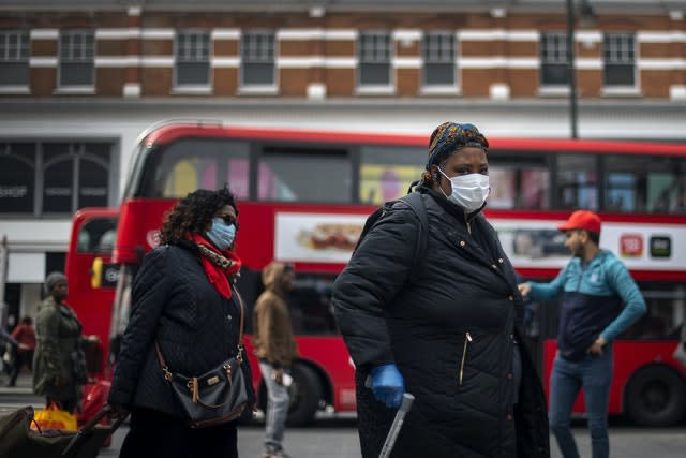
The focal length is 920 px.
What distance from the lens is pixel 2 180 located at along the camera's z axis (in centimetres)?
1427

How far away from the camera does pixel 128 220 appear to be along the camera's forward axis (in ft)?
38.8

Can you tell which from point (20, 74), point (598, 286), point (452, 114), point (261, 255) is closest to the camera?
point (598, 286)

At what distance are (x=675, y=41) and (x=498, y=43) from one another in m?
4.72

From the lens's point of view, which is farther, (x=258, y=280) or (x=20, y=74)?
(x=20, y=74)

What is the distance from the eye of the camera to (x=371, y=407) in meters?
3.38

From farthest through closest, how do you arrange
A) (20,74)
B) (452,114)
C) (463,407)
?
(452,114) > (20,74) > (463,407)

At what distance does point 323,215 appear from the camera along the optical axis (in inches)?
479

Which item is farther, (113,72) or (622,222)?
(113,72)

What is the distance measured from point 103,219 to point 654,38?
668 inches

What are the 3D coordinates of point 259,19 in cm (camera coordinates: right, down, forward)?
(-222, -559, 2453)

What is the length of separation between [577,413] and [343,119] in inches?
536

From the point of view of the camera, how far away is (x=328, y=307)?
1223 cm

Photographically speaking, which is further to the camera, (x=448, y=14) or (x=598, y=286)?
(x=448, y=14)

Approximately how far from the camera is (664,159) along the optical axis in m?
12.9

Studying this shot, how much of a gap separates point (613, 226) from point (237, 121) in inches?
535

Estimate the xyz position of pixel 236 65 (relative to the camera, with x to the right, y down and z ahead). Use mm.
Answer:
(-2850, -4354, 24531)

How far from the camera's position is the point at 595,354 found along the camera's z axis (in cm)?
618

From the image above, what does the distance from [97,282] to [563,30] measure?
16444 millimetres

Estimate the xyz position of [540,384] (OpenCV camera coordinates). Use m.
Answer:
(0.76, 0.60, 3.54)

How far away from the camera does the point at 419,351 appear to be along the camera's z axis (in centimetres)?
334

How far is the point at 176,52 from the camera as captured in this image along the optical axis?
80.6 feet

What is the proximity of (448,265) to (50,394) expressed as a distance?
597cm
